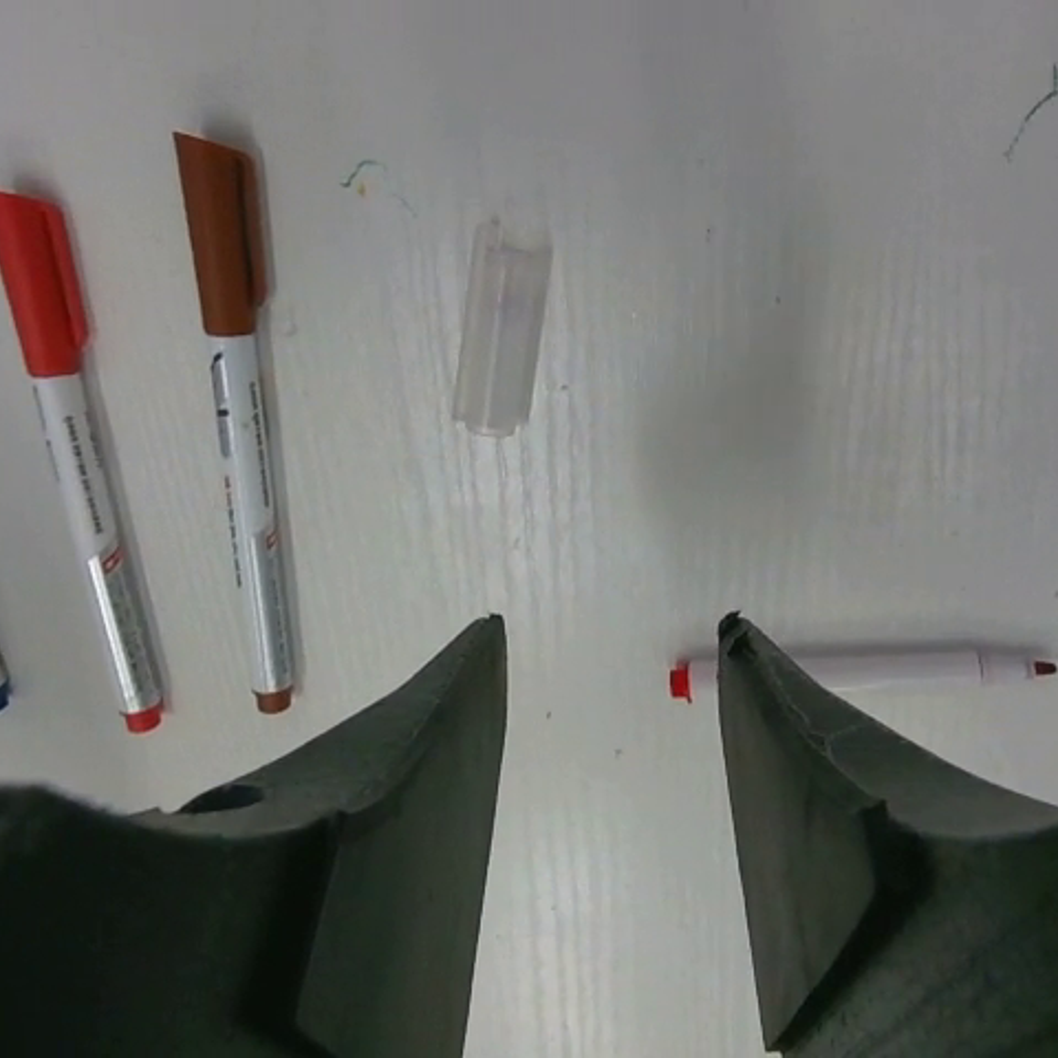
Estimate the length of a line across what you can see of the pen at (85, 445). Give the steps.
Actual size ≈ 13.7 cm
Endpoints: (18, 195), (160, 720)
Size in pixels = √((160 - 18)² + (720 - 195)²) = 544 px
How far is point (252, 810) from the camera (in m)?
0.07
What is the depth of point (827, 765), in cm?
8.3
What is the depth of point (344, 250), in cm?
18.9
